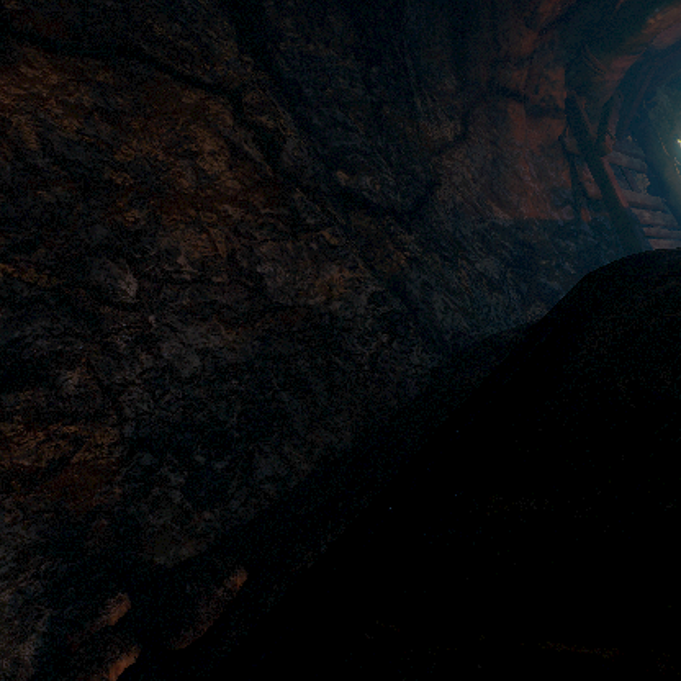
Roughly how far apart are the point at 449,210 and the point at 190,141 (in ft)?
10.0

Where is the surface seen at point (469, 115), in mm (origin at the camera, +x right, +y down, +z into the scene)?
(1627, -2875, 6406)

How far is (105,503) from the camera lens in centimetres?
295

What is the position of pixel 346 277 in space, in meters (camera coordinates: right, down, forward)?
(0.04, -0.48, 3.77)

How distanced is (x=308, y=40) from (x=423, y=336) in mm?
3324

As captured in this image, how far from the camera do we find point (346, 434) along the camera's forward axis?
11.1 ft

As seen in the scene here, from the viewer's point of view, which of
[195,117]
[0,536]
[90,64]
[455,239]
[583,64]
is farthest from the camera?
[583,64]

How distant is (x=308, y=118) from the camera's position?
4.59 m

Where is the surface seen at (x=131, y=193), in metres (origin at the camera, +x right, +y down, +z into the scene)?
(-1.36, -0.97, 3.29)

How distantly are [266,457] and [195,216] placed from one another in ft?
5.45

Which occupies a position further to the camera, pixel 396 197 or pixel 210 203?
pixel 396 197

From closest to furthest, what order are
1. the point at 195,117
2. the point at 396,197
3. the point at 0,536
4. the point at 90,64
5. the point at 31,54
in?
the point at 0,536 → the point at 31,54 → the point at 90,64 → the point at 195,117 → the point at 396,197

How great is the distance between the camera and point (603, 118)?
7.45 metres

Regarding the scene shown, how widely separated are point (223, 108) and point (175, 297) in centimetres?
155

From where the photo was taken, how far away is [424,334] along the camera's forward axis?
382 centimetres

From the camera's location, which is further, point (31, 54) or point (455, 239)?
point (455, 239)

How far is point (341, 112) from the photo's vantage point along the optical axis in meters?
4.75

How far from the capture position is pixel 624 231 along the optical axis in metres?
6.95

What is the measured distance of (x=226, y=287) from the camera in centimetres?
350

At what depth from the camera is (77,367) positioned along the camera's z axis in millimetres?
2990

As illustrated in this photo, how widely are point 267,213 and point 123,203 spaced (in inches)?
39.2

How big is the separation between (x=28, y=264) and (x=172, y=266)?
83 cm

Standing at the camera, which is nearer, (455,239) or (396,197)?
(396,197)
